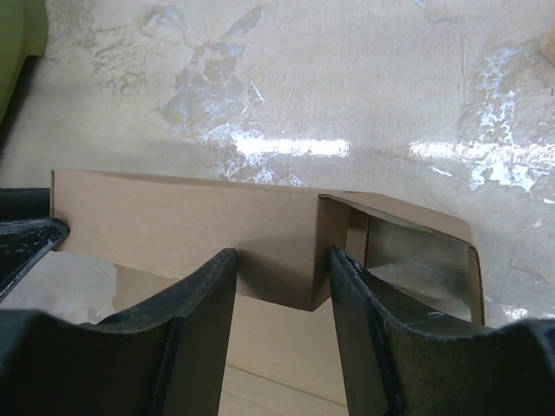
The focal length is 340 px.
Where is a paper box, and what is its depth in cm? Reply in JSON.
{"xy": [159, 225], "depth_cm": 16.7}
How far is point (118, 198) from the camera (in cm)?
18.0
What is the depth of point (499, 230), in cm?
18.2
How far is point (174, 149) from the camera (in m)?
0.28
